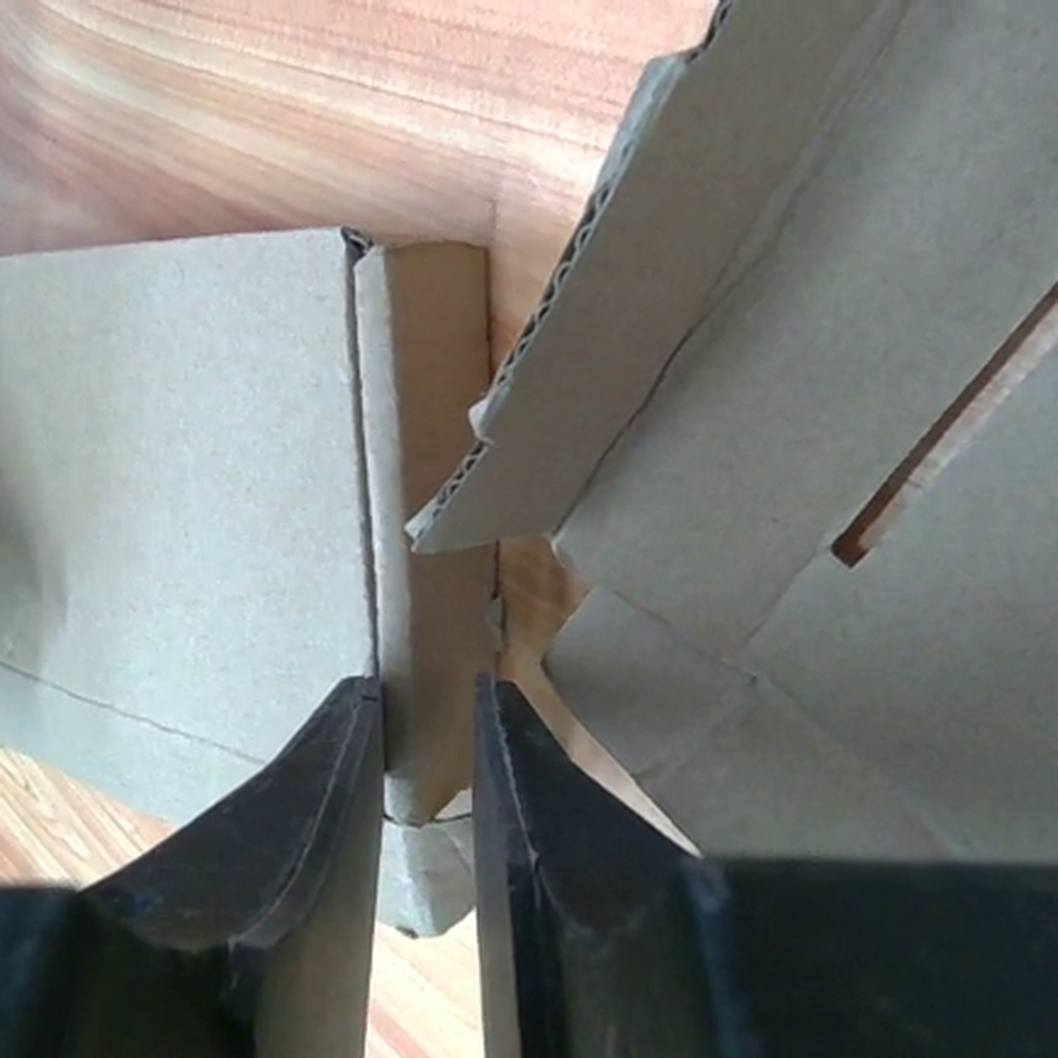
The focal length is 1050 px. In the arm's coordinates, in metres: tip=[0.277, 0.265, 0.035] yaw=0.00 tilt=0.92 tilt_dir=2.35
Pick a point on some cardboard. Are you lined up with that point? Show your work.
Cardboard: at (190, 400)
Going straight down, the gripper lands at: (493, 659)
Offset right in the image ≈ -0.036 m
Offset up in the image ≈ 0.041 m
Image right, in the arm's axes = (cos(yaw), sin(yaw)) = (cos(0.00), sin(0.00)) = (1.000, 0.000)
Image up, in the arm's axes = (-sin(yaw), cos(yaw)) = (0.000, 1.000)
Move = offset right * image right + offset up * image up = -0.036 * (1.000, 0.000) + 0.041 * (0.000, 1.000) = (-0.036, 0.041) m
New position = tip + move = (0.277, 0.265) + (-0.036, 0.041) = (0.241, 0.306) m
Distance to move = sqrt((-0.036)^2 + 0.041^2) = 0.055 m
Lined up (within 0.02 m)? 0.055 >= 0.02, so no
